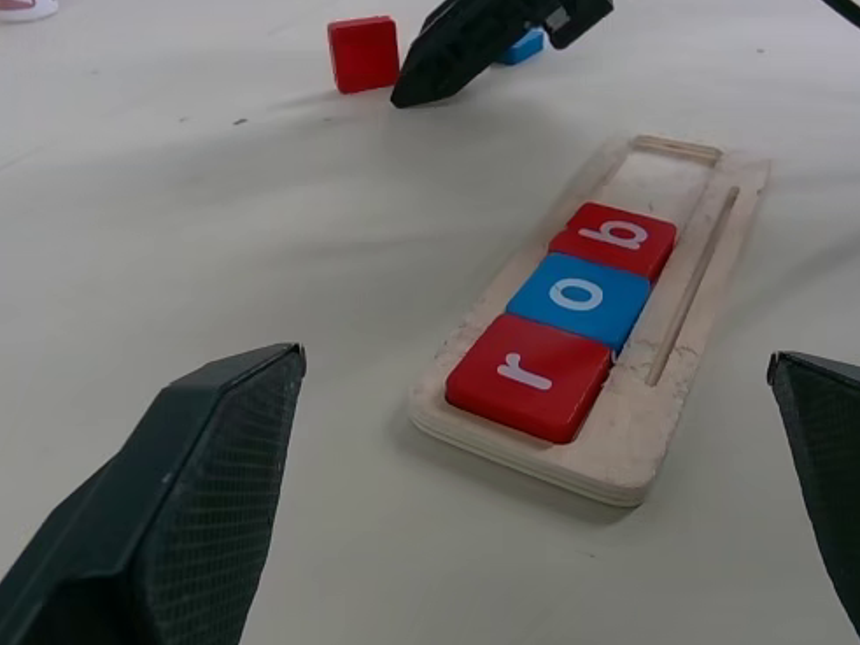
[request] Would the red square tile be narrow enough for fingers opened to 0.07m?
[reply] yes
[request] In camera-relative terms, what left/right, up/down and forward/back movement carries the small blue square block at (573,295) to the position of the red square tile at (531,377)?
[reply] left 0.014m, then down 0.022m, then back 0.025m
